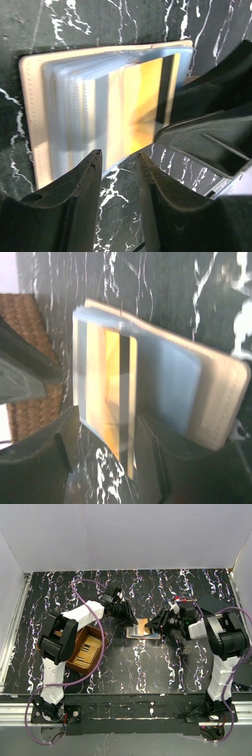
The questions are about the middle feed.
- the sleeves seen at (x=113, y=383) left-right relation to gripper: right
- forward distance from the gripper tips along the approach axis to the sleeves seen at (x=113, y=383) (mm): 8
